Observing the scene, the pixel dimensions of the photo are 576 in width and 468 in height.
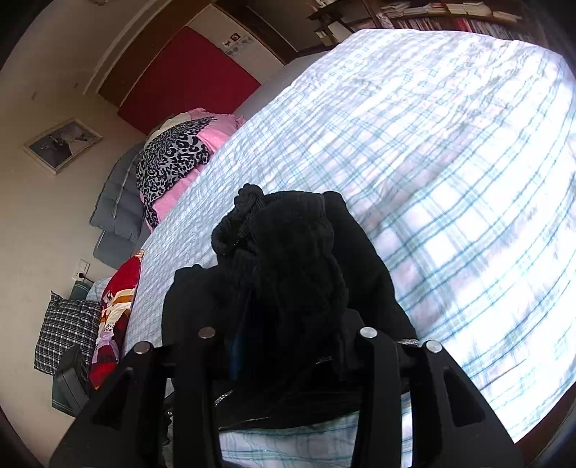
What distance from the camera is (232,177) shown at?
0.585 meters

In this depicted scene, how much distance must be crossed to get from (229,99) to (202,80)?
1.803ft

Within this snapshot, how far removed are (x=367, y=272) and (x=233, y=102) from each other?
3.546 metres

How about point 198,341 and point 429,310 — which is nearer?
point 198,341

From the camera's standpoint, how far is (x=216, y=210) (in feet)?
1.766

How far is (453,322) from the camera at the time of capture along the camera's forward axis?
10.4 centimetres

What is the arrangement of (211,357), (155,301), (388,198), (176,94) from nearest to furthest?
(211,357), (388,198), (155,301), (176,94)

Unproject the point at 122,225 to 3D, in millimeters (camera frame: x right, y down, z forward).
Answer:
(-1169, -76, 1274)

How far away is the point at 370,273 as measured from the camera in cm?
12.4

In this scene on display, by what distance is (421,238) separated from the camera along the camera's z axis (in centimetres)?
14.8

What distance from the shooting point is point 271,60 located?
285.4 centimetres

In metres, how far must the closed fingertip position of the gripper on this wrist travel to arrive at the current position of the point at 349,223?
0.062

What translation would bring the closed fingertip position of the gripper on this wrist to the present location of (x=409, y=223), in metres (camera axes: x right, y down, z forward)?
(0.100, -0.046, 0.032)

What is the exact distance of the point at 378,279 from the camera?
124mm

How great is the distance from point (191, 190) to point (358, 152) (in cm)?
64.8

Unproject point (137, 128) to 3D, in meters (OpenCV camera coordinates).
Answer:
(-2.448, -1.769, 2.734)

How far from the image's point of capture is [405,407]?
0.308ft

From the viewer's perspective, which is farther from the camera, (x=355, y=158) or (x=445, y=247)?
(x=355, y=158)

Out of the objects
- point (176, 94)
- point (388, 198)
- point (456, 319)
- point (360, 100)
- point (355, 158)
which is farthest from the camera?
point (176, 94)

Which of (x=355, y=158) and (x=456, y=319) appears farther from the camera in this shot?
(x=355, y=158)

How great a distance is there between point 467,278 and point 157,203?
4.310ft

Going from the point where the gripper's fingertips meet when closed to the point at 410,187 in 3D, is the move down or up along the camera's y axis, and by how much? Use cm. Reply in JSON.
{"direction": "up", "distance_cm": 8.2}

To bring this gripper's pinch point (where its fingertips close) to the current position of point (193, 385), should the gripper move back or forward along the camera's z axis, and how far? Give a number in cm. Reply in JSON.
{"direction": "back", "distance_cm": 7.7}

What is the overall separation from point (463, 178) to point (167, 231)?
0.840 metres

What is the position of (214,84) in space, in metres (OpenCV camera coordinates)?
(-1.071, -2.283, 2.656)

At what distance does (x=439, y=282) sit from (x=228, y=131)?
4.240ft

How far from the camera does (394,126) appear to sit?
241mm
